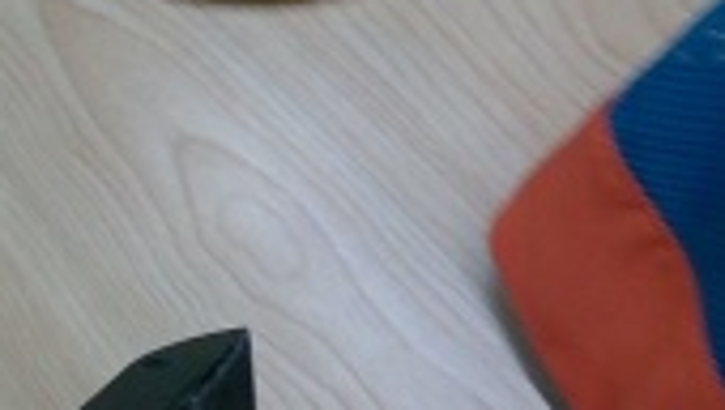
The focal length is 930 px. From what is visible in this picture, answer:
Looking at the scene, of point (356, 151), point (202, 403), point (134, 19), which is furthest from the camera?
point (134, 19)

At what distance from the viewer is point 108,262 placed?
0.212 m

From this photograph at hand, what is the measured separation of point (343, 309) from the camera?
0.201 m

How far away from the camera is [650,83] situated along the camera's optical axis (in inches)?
6.37

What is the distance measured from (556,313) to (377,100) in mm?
75

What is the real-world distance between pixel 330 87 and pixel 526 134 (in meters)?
0.048

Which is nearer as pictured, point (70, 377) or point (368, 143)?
point (70, 377)

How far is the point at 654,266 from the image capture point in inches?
6.38

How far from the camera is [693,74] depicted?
155 mm

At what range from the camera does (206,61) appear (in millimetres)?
237

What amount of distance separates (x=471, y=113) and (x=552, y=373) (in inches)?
2.80

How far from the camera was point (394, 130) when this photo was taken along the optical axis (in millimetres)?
222

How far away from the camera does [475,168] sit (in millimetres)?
215

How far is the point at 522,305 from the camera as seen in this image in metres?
0.182

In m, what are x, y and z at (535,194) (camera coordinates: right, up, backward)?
(0.034, 0.002, -0.180)

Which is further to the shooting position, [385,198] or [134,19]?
[134,19]

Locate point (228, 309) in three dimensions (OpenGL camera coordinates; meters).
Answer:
(-0.028, -0.023, -0.203)

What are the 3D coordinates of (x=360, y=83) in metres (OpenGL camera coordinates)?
(0.001, 0.028, -0.229)

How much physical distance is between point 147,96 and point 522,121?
0.288 ft

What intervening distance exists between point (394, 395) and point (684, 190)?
2.85 inches

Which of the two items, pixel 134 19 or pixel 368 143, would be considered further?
pixel 134 19

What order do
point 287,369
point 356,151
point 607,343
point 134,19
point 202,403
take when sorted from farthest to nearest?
1. point 134,19
2. point 356,151
3. point 287,369
4. point 607,343
5. point 202,403

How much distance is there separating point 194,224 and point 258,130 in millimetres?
27
